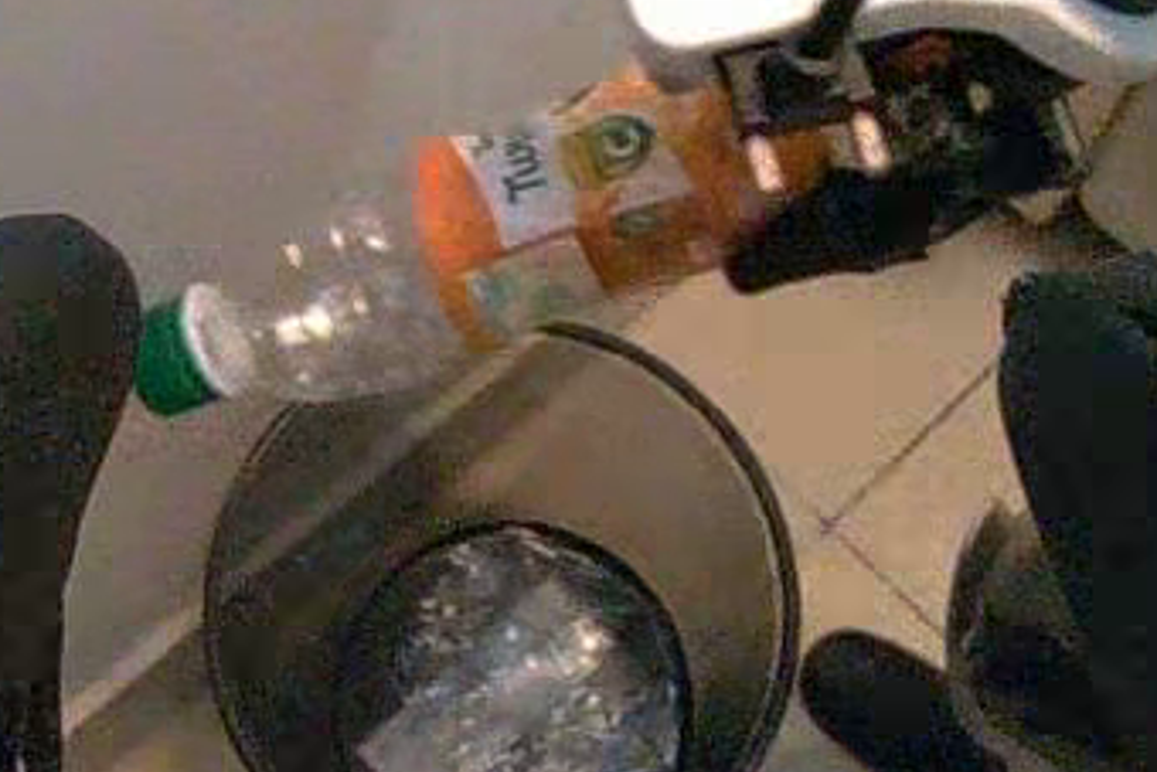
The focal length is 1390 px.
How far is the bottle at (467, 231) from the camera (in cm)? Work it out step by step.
Physical span ≈ 4.6 cm
Opposite edges: (431, 141), (509, 337)
Apparent span = √((509 - 431)² + (337 - 141)²) = 211 px
Depth = focal length · physical span / apparent span = 1390 · 4.6 / 211 = 30.3 cm
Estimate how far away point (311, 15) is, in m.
0.496
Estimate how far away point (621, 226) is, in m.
0.282
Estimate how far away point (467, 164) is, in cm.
29.7
